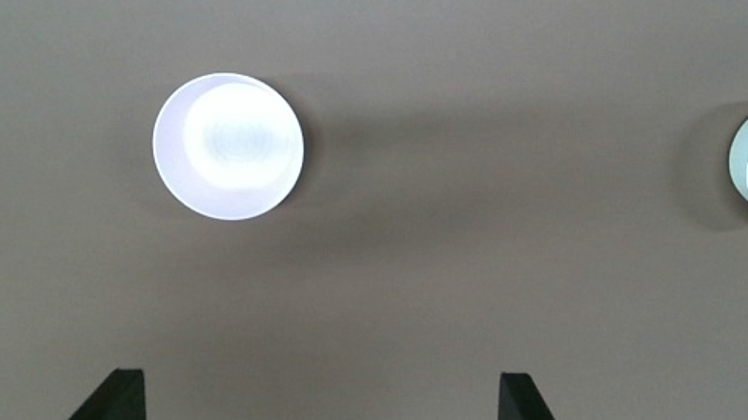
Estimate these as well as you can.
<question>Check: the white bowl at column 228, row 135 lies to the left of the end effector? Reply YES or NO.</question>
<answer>YES</answer>
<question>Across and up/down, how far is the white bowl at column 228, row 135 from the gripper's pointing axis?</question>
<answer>0.104 m to the left and 0.050 m up</answer>
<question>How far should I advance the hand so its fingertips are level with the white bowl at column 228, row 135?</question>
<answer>0.352 m</answer>
